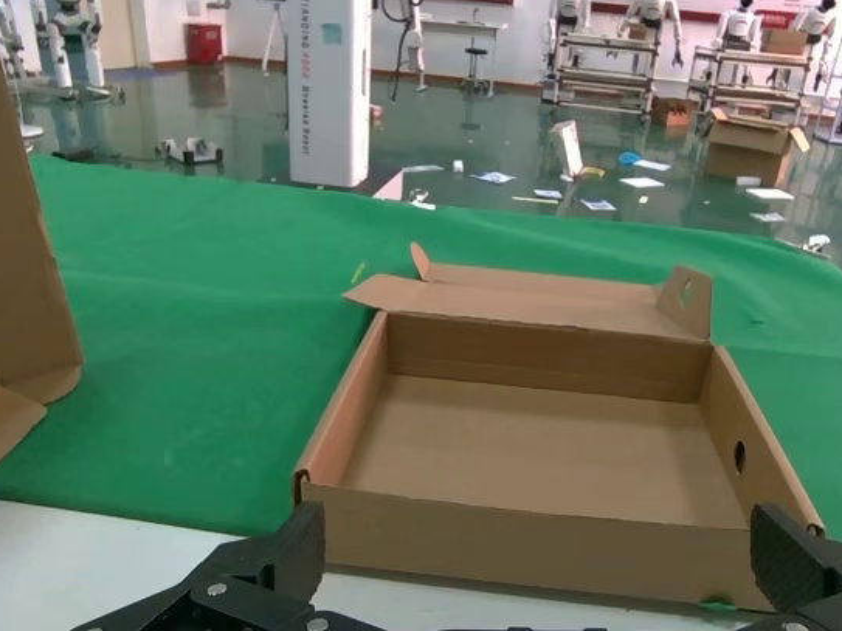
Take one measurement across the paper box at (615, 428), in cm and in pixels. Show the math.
Physical size ~ 24.7 cm
Edge pixels: (331, 404), (779, 443)
Apparent size = sqrt((779 - 331)**2 + (443 - 404)**2) = 450 px
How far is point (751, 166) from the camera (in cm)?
437.6
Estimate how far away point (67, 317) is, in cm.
40.1
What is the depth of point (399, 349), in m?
0.452
